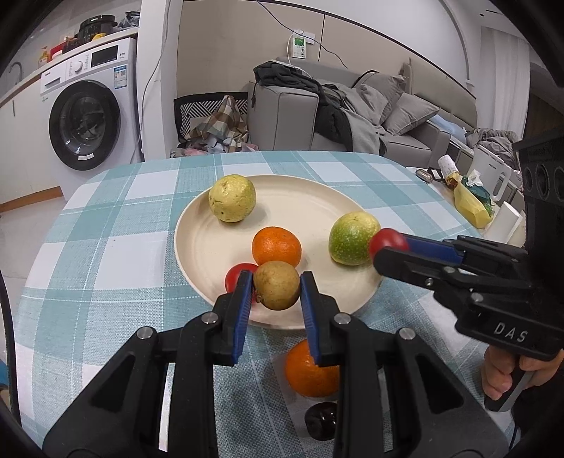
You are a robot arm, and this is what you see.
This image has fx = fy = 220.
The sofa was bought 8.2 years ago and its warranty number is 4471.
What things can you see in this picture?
There is a plate with several fruits on a checked tablecloth, more fruit off the plate, two black grippers, a hand, a sofa with cushions and a washing machine.
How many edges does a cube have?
A cube has twelve edges.
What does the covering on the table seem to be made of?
It seems to be made of woven fabric.
Of the green fruit seen at (x=352, y=237) and the brownish round fruit seen at (x=277, y=284), which lies nearer to the camera?
brownish round fruit
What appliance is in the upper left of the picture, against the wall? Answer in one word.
Washer
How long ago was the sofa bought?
8.2 years ago
